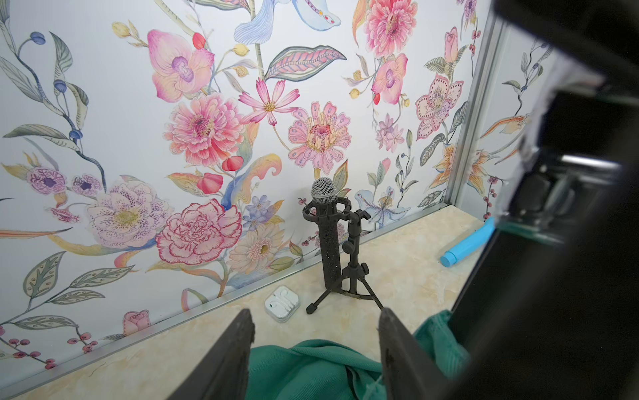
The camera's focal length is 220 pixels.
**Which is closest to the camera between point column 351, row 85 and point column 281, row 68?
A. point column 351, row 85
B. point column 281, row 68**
B

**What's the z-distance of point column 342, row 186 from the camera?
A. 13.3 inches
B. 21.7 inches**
B

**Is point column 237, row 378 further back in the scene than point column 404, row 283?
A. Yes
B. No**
B

